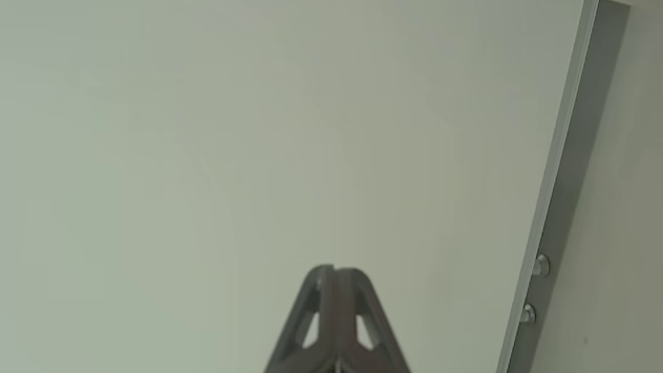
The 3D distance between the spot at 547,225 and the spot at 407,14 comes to 41.5 cm.
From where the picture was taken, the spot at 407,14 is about 69.4 cm away.
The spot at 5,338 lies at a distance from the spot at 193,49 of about 49.3 cm.
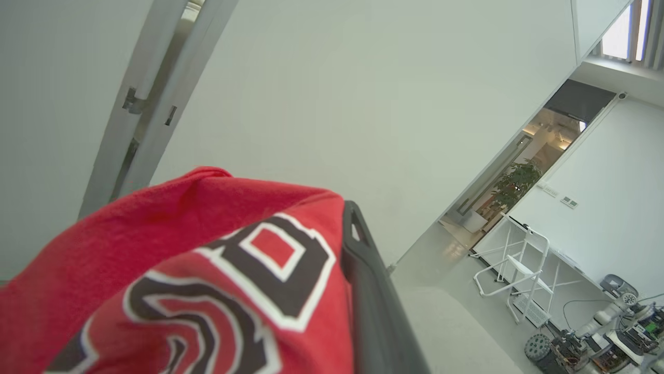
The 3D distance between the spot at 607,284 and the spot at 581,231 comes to 58.5 cm.
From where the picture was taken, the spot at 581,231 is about 252.8 cm away.
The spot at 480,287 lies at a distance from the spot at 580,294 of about 91.2 cm.
